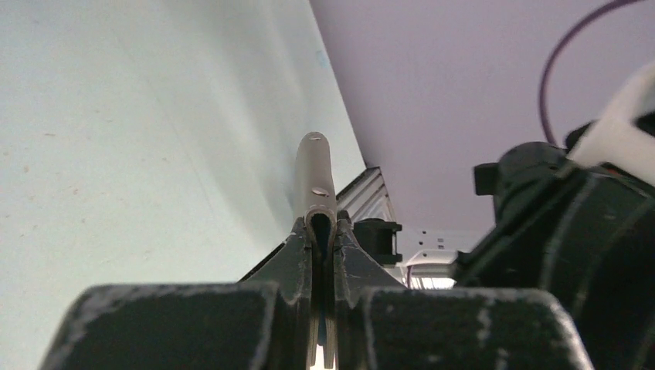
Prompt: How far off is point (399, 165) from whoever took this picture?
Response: The depth is 0.810 metres.

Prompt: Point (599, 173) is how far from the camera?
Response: 0.135 metres, roughly.

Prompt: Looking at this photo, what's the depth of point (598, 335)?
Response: 0.133 metres or so.

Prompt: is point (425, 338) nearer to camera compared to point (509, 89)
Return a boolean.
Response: True

